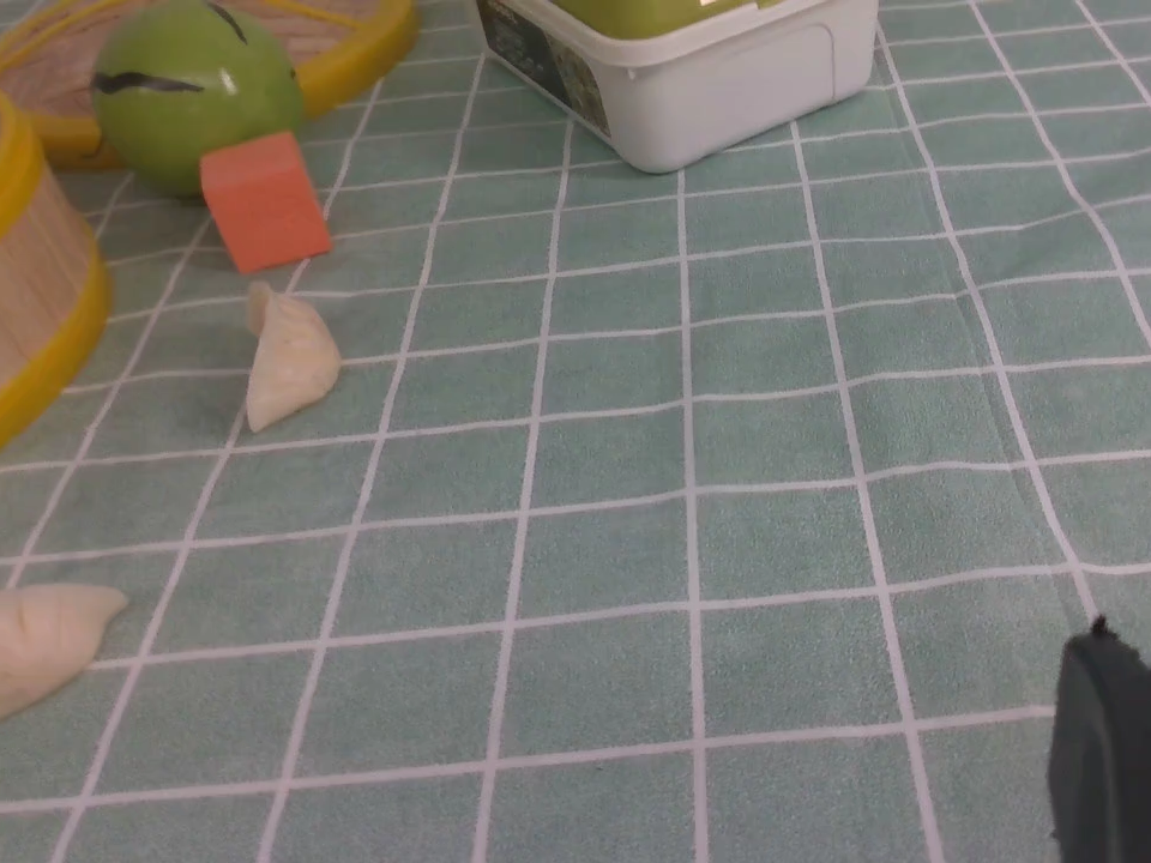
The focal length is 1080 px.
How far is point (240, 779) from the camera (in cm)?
24.8
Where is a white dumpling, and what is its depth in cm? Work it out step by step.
Pixel: (7, 645)
Opposite edges: (1, 591), (36, 701)
Span in pixels = √((36 - 1)² + (701 - 591)²) = 115 px
True span ≈ 2.8 cm
Distance = focal length × true span / span in pixels = 1080 × 2.8 / 115 = 26.3 cm
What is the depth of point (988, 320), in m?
0.33
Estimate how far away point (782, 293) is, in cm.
35.5
